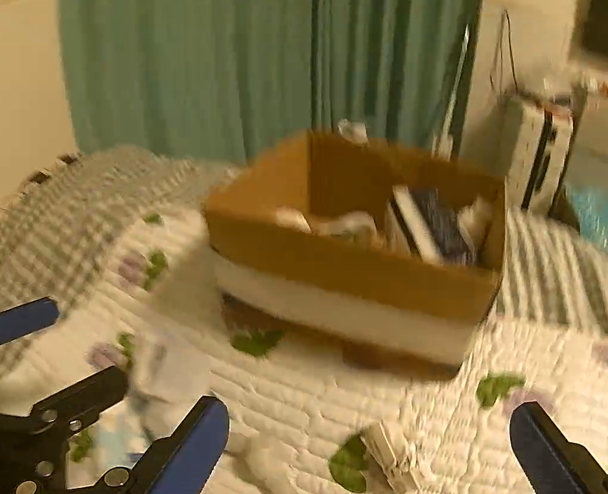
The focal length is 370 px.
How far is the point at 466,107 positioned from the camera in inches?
69.63

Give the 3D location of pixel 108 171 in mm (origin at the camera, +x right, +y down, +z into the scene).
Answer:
(-361, -146, 597)

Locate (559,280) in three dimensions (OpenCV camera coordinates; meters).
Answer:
(0.273, 0.029, 0.325)

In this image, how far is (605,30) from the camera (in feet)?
3.69

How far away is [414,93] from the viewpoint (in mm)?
1888

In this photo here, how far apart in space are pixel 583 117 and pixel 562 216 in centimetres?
48.0

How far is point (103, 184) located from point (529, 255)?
624mm

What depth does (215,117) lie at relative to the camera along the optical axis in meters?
1.35

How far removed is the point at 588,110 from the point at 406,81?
0.99 m

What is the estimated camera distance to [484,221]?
0.31 m

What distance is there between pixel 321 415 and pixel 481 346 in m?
0.15

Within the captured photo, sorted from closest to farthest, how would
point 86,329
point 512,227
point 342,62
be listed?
point 86,329, point 512,227, point 342,62

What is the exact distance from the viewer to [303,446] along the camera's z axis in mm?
247

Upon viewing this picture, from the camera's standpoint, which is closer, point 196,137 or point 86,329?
point 86,329

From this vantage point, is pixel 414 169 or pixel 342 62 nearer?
pixel 414 169

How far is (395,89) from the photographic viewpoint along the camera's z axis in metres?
1.91

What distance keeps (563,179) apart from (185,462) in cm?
181.3

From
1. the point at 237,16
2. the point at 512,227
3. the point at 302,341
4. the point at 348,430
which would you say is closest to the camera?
the point at 348,430

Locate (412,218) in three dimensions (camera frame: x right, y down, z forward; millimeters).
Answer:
(87, -24, 286)

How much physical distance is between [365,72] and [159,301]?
1.95m

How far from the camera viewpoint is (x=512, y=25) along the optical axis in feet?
4.62

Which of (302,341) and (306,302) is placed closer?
(306,302)

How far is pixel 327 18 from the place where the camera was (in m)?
1.76
